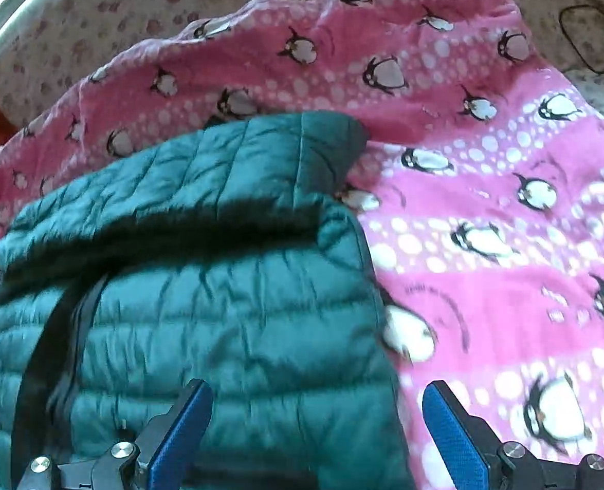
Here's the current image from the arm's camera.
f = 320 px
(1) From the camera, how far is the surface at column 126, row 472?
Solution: 0.054 metres.
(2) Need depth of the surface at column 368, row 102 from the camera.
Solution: 0.350 metres.
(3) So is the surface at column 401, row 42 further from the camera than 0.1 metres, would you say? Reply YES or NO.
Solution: YES.
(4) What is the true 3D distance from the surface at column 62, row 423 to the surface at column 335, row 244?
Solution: 0.217 metres.
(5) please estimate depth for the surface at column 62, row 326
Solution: 0.190 metres.
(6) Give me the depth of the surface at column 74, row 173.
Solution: 0.416 metres.
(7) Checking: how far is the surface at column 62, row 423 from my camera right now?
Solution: 0.139 metres.
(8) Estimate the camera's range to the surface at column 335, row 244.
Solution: 0.190 metres.
